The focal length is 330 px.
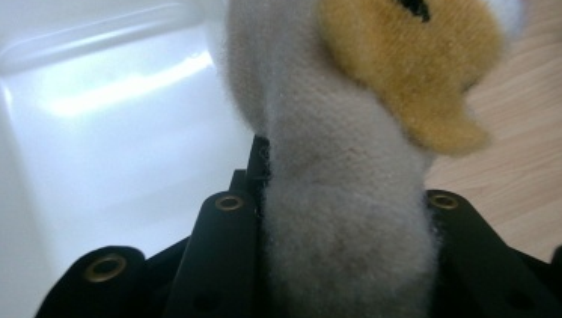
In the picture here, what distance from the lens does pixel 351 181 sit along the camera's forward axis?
6.3cm

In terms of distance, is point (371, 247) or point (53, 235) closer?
point (371, 247)

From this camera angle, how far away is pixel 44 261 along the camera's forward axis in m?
0.272

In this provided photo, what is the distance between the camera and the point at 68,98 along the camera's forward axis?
11.21 inches

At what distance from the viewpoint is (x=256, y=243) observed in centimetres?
6.9

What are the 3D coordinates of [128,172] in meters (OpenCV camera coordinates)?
(-0.129, 0.012, 0.283)

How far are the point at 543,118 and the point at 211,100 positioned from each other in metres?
0.338

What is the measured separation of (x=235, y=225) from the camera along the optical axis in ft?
0.242

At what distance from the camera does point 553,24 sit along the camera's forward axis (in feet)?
1.117

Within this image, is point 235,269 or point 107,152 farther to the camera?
point 107,152

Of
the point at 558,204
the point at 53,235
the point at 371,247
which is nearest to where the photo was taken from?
the point at 371,247

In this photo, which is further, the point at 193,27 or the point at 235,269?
the point at 193,27

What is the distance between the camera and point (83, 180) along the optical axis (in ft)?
0.922

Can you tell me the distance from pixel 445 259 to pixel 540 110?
36.4 cm

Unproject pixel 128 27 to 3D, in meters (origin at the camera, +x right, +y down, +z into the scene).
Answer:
(-0.134, -0.116, 0.293)

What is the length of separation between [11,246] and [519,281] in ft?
1.110

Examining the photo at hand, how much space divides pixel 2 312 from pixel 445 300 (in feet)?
1.091

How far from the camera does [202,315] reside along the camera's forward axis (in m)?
0.051

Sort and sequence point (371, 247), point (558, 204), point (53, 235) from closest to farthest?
point (371, 247), point (53, 235), point (558, 204)

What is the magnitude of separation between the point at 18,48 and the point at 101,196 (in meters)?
0.144

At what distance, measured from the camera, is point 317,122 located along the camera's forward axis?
65 mm

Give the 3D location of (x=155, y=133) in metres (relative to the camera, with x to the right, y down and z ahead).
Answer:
(-0.108, -0.022, 0.287)

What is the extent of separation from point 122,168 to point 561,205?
42.8 centimetres
